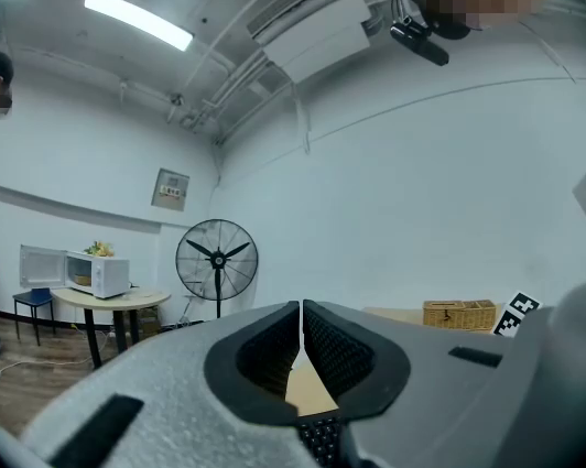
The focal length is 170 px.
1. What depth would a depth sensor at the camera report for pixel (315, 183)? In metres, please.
Maybe 1.30 m.
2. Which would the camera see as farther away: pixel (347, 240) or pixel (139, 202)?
Looks like pixel (139, 202).
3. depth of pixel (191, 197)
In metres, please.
The camera is 2.15 m from pixel (191, 197).
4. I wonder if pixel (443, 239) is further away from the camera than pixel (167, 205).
nope
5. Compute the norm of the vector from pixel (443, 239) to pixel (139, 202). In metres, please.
Roughly 2.92 m in a straight line.
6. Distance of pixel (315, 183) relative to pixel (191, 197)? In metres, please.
That's roughly 1.87 m.
